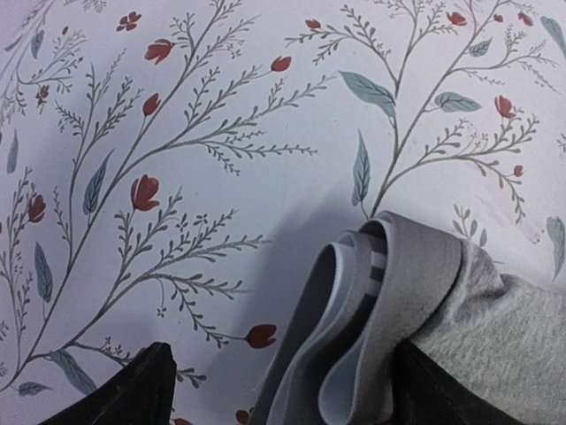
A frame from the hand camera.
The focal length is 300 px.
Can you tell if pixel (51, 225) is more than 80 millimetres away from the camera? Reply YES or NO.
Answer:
YES.
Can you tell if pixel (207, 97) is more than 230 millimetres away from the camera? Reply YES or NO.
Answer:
NO.
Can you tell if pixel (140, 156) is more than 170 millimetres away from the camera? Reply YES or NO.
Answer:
NO.
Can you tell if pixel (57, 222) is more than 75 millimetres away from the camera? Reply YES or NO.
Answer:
YES.
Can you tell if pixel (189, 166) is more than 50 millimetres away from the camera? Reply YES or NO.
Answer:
YES.
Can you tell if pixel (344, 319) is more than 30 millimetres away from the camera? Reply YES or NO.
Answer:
YES.
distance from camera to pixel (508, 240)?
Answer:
Around 99 millimetres.
